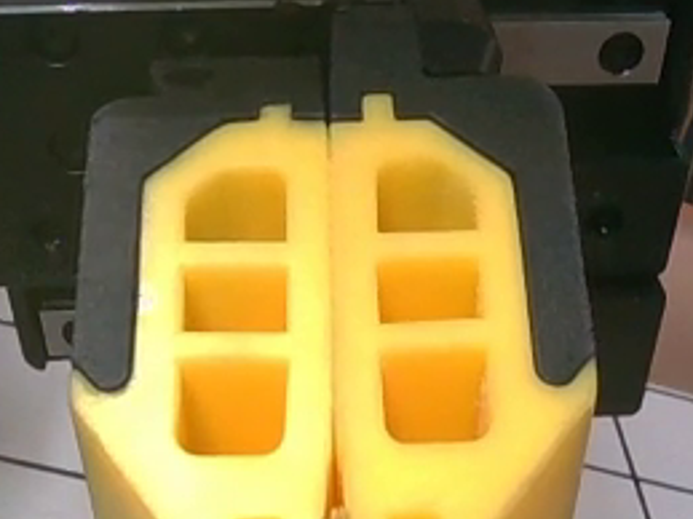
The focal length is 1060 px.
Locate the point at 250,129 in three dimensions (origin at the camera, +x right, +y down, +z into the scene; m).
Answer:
(-0.011, -0.014, 0.118)

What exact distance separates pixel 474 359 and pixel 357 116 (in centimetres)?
3.3

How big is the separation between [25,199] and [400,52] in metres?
0.057

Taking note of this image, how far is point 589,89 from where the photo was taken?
0.150m

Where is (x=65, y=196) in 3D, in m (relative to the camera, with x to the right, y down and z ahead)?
(-0.039, -0.008, 0.147)

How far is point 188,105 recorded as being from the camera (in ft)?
0.398

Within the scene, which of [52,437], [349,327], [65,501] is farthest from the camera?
[52,437]

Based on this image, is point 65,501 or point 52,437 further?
point 52,437

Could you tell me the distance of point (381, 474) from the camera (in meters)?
0.093

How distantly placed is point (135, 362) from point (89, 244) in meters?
0.016

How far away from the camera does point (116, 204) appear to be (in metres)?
0.111

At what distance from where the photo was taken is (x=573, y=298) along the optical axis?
10.5 centimetres

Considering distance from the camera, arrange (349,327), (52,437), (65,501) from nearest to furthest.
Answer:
(349,327), (65,501), (52,437)

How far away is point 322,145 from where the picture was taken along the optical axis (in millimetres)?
117

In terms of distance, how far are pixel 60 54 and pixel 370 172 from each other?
47 mm

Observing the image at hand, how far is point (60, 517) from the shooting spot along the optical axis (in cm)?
46.9

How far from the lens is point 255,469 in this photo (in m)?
0.093

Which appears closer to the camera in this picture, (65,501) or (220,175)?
(220,175)

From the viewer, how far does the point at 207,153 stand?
0.116 meters

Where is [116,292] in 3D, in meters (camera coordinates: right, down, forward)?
(-0.023, 0.003, 0.104)

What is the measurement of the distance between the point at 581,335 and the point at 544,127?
1.06 inches

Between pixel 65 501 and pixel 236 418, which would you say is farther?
pixel 65 501

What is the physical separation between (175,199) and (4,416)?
1.422ft
